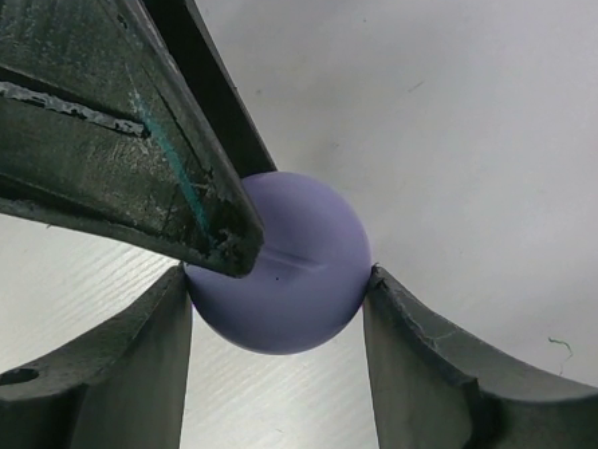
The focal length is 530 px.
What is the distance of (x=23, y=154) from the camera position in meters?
0.104

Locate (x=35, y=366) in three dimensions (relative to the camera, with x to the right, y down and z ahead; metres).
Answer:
(-0.040, 0.022, 0.079)

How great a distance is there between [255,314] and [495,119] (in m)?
0.146

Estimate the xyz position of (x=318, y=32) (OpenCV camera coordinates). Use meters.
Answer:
(0.009, -0.087, 0.236)

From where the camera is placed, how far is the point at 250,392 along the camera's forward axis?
0.757ft

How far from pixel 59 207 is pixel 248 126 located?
5.6 cm

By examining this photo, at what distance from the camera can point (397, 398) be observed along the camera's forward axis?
100 mm

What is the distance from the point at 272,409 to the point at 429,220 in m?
0.106

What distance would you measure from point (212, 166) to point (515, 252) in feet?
0.508

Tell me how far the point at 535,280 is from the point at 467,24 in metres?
0.113

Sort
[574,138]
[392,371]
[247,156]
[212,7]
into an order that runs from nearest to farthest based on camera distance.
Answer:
[392,371]
[247,156]
[574,138]
[212,7]

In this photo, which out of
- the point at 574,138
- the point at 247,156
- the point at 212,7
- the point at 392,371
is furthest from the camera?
the point at 212,7

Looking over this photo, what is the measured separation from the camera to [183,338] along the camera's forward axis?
12.2cm

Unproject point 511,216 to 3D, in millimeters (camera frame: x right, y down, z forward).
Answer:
(88, -3, 218)

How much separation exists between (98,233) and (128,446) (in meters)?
0.047

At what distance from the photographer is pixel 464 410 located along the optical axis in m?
0.064

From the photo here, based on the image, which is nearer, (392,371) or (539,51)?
(392,371)

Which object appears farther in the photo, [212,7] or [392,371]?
[212,7]

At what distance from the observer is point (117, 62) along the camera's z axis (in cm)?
10.0

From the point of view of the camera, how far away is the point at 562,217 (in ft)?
0.706

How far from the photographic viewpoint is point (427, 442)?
3.16 inches

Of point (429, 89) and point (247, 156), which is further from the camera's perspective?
point (429, 89)

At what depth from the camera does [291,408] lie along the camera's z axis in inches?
8.95
